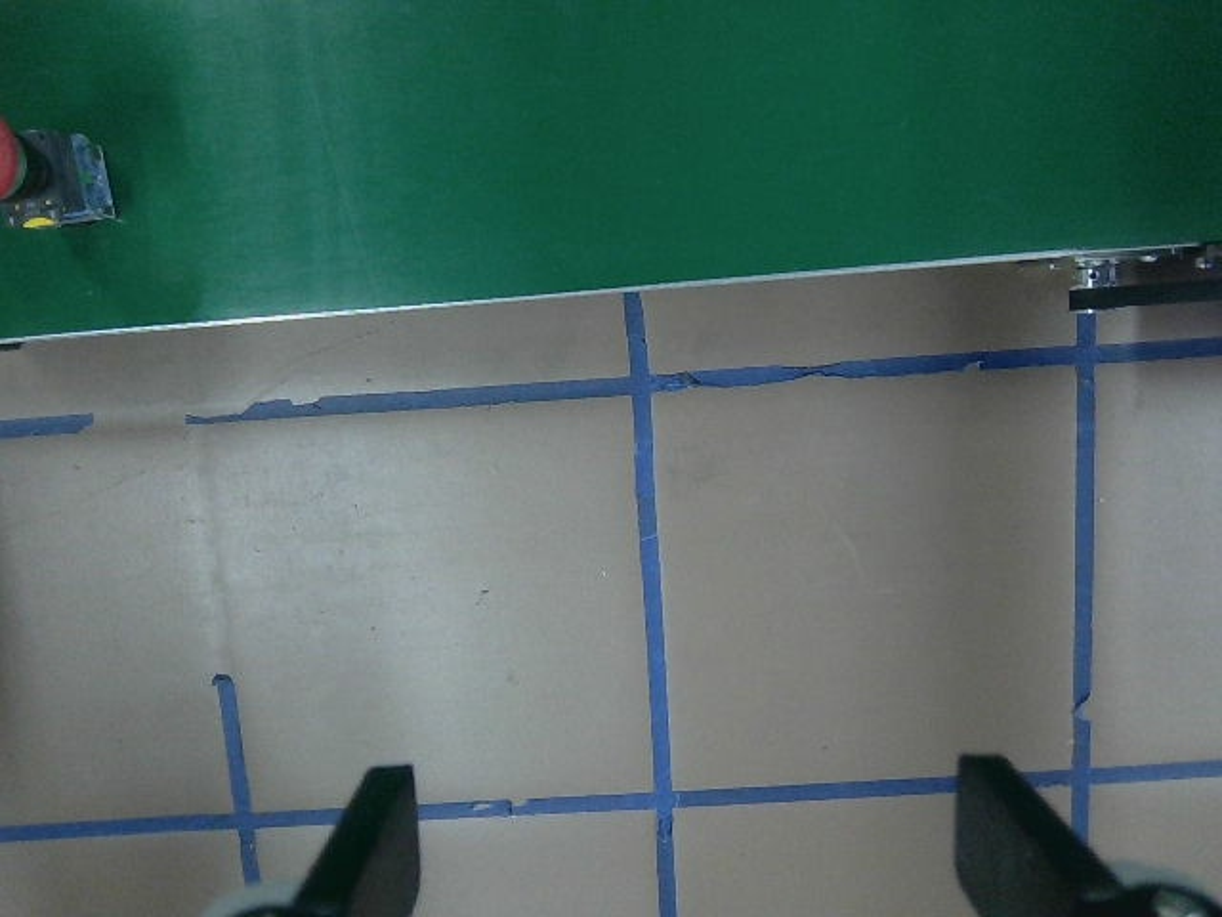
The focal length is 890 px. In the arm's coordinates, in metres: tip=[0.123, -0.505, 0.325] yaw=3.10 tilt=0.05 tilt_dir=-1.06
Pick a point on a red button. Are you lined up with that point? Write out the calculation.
Red button: at (10, 151)
Where the gripper would land: (653, 519)
Gap right in the image ≈ -0.255 m
Gap up in the image ≈ 0.172 m
Image right, in the arm's axes = (cos(yaw), sin(yaw)) = (cos(3.10), sin(3.10)) = (-0.999, 0.042)
Image up, in the arm's axes = (-sin(yaw), cos(yaw)) = (-0.042, -0.999)
Move = gap right × image right + gap up × image up = -0.255 × (-0.999, 0.042) + 0.172 × (-0.042, -0.999) = (0.248, -0.183) m
New position = tip + move = (0.123, -0.505) + (0.248, -0.183) = (0.371, -0.688) m
Distance to move = √(0.248² + (-0.183)²) = 0.308 m
Lined up (within 0.02 m)? 0.308 ≥ 0.02, so no
